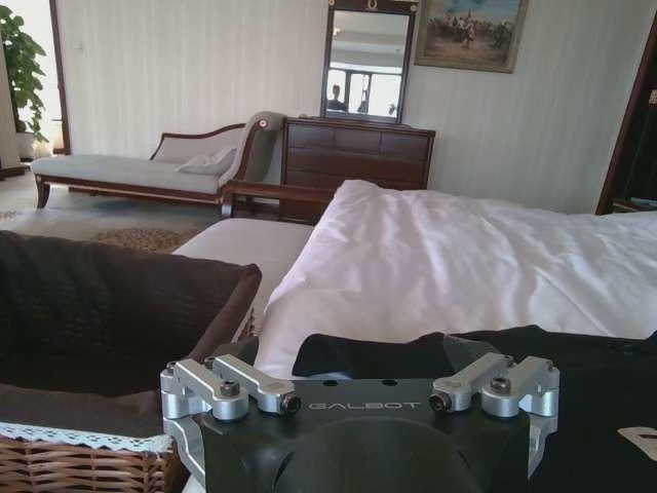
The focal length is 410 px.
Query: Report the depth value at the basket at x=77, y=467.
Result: ~0.32 m
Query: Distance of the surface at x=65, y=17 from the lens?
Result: ~3.23 m
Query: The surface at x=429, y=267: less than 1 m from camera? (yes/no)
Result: yes
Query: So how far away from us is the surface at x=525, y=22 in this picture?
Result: ~3.03 m
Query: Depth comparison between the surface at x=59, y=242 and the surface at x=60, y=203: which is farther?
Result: the surface at x=60, y=203
